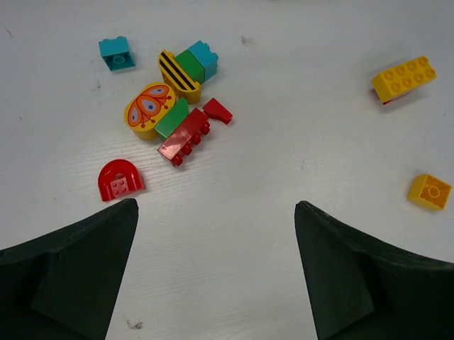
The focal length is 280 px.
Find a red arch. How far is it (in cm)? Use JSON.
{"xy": [118, 178], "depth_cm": 30.1}
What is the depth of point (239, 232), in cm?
31.0
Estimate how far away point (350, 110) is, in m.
0.345
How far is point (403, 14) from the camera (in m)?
0.377
